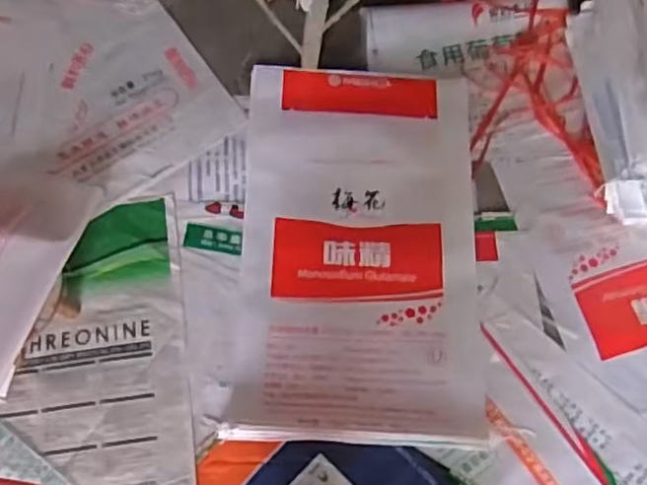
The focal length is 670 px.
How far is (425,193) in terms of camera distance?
1.599m

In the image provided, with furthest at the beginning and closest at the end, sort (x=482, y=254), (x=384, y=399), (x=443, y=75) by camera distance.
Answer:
(x=443, y=75)
(x=482, y=254)
(x=384, y=399)

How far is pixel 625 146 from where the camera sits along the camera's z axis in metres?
1.538

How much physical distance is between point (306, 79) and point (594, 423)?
39.93 inches

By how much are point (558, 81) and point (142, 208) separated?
42.37 inches

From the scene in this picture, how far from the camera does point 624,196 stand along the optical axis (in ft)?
4.970

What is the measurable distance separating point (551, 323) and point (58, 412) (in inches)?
42.41

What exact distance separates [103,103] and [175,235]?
403 millimetres

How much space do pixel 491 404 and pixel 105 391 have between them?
810 mm

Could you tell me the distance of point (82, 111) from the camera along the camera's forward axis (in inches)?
64.58

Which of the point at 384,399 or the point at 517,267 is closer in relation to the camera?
the point at 384,399

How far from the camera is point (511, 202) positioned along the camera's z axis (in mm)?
1613

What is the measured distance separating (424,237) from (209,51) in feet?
2.329

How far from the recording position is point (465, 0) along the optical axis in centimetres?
174.5

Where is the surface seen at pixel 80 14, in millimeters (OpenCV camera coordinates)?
(-628, -590, 1714)

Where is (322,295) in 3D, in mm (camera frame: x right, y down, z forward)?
(-4, 117, 1497)

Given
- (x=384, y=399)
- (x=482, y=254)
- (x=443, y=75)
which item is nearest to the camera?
(x=384, y=399)

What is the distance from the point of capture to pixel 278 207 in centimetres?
155.5

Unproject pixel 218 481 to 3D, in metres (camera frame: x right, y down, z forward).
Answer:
(-0.211, 0.480, 1.345)

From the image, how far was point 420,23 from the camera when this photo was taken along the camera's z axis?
173.5 cm

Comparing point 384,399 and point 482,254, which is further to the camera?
point 482,254

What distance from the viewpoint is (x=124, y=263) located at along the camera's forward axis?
1.506 meters
